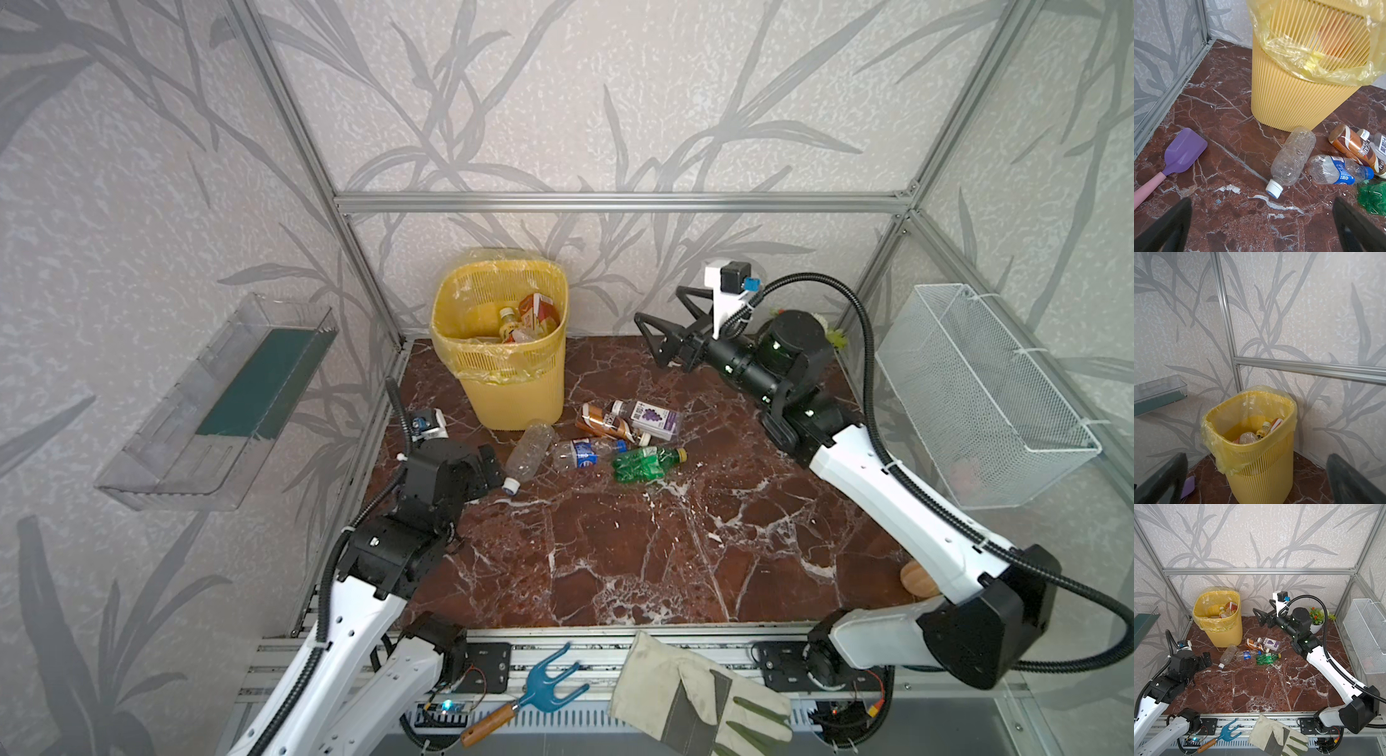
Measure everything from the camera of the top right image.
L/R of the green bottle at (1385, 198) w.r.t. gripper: right
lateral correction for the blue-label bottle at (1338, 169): right
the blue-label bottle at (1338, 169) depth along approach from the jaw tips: 17.8 centimeters
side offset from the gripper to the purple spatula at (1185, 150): left 16.7 centimeters
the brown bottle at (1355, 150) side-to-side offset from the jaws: right 23.4 centimeters
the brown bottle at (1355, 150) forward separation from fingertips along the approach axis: 22.0 centimeters
